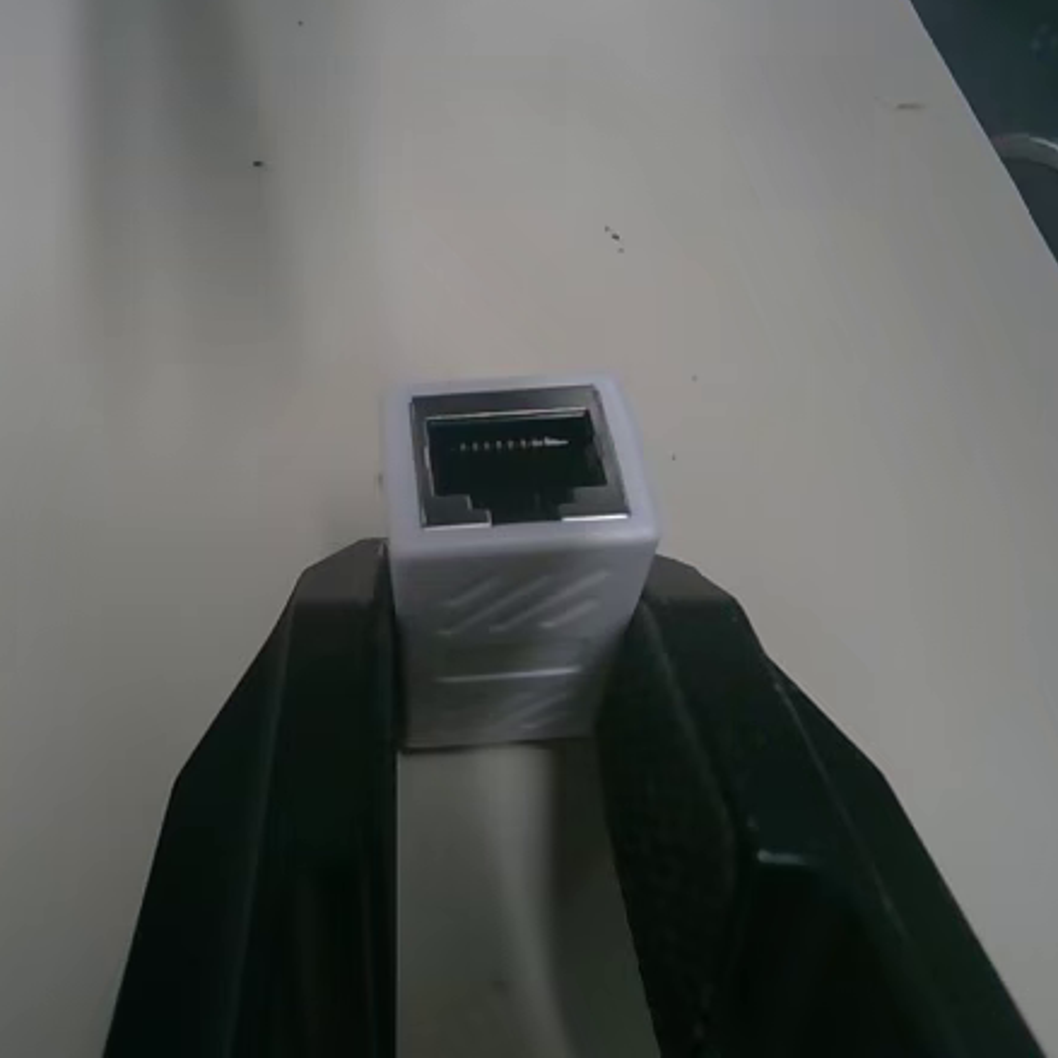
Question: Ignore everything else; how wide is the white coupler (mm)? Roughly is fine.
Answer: 20 millimetres

